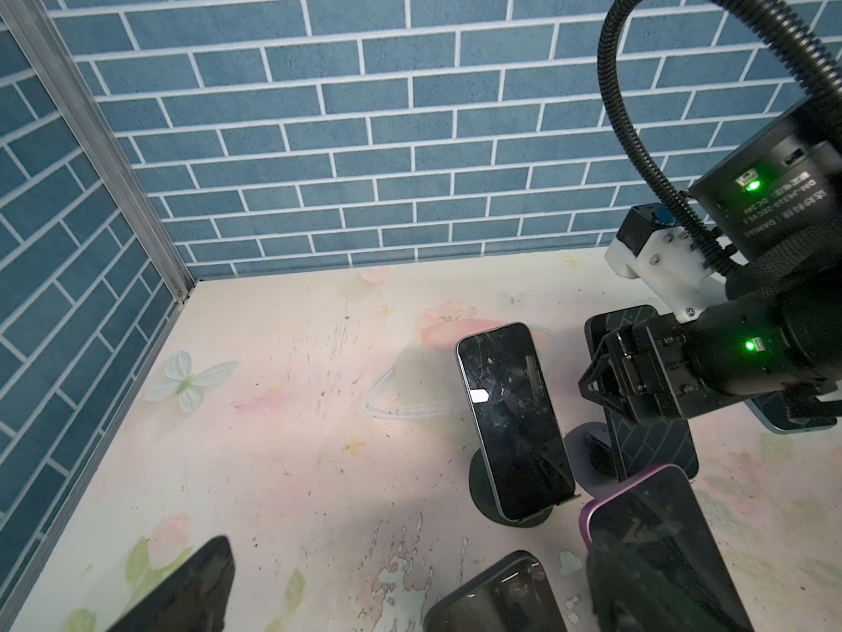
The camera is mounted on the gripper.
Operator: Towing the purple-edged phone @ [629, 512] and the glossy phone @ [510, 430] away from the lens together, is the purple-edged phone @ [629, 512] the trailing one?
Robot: yes
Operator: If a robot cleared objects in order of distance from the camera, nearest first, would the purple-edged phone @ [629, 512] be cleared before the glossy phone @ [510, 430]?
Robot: yes
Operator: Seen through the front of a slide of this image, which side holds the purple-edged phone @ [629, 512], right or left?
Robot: right
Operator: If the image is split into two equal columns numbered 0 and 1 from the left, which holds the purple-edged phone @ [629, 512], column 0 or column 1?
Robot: column 1
